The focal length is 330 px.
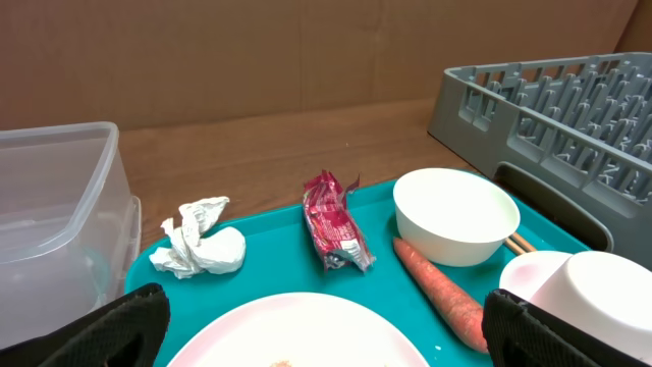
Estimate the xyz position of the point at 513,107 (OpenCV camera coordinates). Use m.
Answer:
(0.230, -0.095, 0.405)

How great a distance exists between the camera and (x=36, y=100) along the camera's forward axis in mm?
494

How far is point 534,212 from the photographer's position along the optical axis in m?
0.367

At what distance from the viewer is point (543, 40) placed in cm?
73.8

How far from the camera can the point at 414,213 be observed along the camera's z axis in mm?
341

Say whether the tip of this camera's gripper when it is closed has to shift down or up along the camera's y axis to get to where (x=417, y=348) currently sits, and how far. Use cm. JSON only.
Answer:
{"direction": "down", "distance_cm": 9.1}

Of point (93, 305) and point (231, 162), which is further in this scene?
point (231, 162)

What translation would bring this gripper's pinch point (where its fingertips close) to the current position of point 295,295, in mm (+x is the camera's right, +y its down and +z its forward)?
(-23, 53, 164)

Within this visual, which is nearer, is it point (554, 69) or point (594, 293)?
point (594, 293)

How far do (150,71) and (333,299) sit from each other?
47.1 centimetres

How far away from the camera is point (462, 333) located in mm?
243

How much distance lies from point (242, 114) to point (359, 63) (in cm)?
23.7

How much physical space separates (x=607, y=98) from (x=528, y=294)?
0.555m

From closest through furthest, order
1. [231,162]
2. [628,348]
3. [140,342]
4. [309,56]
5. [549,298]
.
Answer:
[140,342]
[628,348]
[549,298]
[231,162]
[309,56]

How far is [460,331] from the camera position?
24.4cm

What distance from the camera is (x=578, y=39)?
2.526ft

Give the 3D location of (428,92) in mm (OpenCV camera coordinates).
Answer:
(218, -198, 709)

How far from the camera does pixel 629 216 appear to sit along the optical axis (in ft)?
1.001

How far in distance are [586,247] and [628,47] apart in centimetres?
80.9

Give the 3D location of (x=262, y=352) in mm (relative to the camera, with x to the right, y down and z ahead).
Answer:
(-47, 121, 238)

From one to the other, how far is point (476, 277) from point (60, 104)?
623 millimetres

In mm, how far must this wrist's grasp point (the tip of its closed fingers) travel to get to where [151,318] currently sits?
46

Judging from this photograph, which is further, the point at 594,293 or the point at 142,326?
the point at 594,293

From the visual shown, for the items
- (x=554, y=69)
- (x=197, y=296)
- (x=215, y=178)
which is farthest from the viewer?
(x=554, y=69)

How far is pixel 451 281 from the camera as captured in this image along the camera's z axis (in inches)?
11.90

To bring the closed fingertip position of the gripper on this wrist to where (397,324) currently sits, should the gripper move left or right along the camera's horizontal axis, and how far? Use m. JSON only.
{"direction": "right", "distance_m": 0.058}

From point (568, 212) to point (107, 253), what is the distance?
44.8 cm
